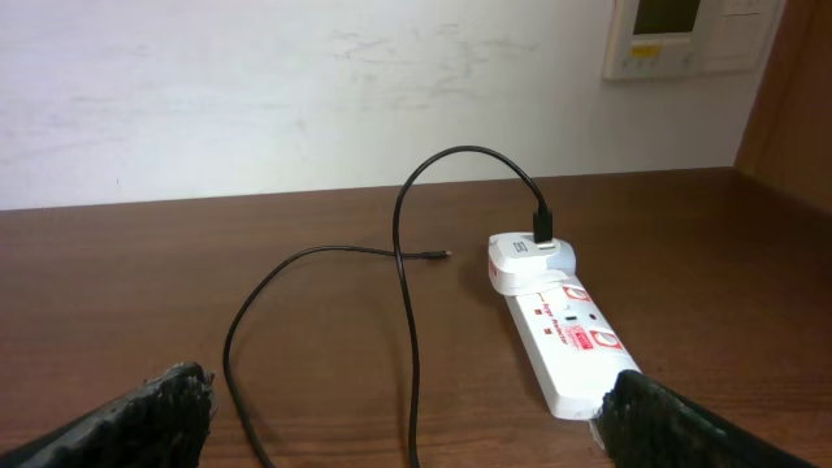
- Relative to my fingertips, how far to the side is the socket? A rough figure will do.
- Right 11cm.
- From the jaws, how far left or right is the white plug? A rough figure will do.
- Right 9cm.
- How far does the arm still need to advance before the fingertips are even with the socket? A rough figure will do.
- 17cm.
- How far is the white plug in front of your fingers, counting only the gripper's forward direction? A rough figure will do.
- 23cm.
